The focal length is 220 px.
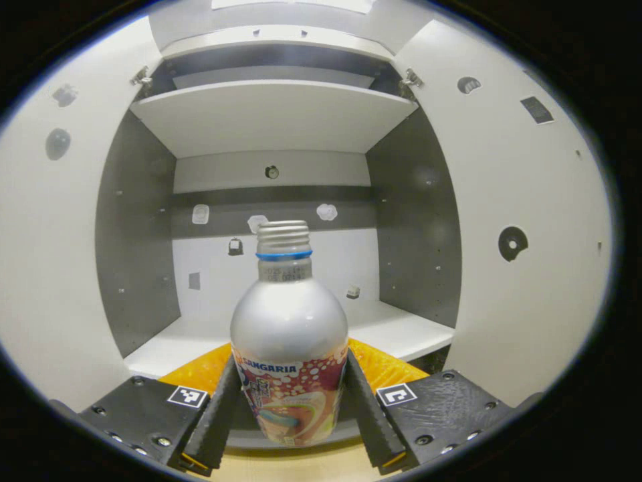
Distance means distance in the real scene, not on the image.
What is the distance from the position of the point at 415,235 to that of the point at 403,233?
0.124 ft

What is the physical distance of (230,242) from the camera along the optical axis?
411 mm

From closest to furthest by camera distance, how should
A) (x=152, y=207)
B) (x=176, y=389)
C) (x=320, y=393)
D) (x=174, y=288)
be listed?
(x=176, y=389)
(x=320, y=393)
(x=152, y=207)
(x=174, y=288)

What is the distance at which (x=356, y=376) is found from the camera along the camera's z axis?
0.300ft

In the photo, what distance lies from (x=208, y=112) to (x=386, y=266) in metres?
0.501

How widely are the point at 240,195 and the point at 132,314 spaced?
0.336 metres

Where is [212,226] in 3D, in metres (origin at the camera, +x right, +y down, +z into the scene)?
(-0.222, -0.035, 0.401)

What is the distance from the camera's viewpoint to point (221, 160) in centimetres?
41.2

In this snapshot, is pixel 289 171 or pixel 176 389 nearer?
pixel 176 389

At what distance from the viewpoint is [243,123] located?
0.318 meters

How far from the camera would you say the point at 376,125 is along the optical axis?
14.52 inches

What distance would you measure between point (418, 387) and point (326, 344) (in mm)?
52

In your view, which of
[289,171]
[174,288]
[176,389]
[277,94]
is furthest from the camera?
[289,171]

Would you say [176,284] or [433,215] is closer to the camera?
[433,215]

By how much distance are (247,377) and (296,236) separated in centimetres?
8.6

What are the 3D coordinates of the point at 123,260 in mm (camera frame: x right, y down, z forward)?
(-264, 30, 195)

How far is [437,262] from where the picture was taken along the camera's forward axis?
0.313 meters

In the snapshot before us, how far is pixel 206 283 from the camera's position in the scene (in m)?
0.392

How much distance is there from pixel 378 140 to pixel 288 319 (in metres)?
0.488

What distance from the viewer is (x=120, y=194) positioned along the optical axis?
187 millimetres

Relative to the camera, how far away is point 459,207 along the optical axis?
0.252m

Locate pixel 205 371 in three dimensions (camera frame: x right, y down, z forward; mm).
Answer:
(-66, 89, 91)

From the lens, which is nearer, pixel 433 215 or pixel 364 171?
pixel 433 215
